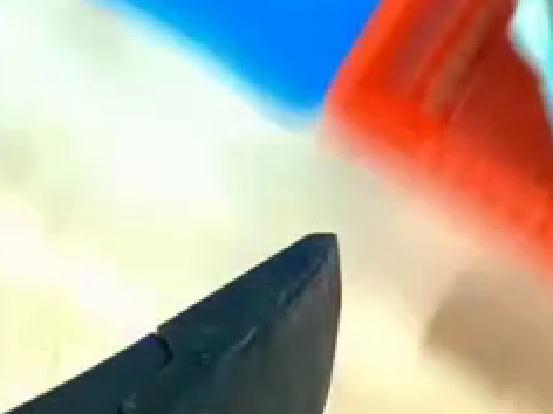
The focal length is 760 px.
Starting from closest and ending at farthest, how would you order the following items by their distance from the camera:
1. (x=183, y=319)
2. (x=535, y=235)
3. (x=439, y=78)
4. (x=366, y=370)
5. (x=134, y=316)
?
(x=183, y=319), (x=535, y=235), (x=439, y=78), (x=366, y=370), (x=134, y=316)

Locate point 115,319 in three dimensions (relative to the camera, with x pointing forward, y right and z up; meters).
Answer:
(0.248, -0.045, -0.033)

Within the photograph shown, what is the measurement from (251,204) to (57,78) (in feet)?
0.26

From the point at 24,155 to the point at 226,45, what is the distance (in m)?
0.11

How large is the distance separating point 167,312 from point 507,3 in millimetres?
134

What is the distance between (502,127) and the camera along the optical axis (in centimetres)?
20.2

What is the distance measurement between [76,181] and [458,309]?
0.414 feet

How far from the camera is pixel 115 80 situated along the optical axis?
254 mm

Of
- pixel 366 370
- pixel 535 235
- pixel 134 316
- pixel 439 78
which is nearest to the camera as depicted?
pixel 535 235

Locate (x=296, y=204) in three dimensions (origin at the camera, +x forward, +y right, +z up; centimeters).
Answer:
(22.8, 0.7, 0.1)

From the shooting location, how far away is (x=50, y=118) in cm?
26.2

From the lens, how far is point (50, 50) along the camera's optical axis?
0.867ft

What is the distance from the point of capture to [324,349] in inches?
3.92

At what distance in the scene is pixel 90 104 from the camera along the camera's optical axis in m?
0.26

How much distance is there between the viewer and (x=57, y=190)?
259 mm

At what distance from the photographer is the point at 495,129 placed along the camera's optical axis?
202 millimetres

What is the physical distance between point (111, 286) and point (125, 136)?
46mm

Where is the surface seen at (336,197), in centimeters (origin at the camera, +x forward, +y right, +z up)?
(22.3, 1.8, 0.3)

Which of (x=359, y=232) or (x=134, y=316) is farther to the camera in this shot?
(x=134, y=316)

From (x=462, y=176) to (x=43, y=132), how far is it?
154 mm

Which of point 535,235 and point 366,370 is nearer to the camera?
point 535,235

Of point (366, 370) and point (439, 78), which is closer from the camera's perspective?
point (439, 78)

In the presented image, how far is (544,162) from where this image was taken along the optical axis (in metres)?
0.20
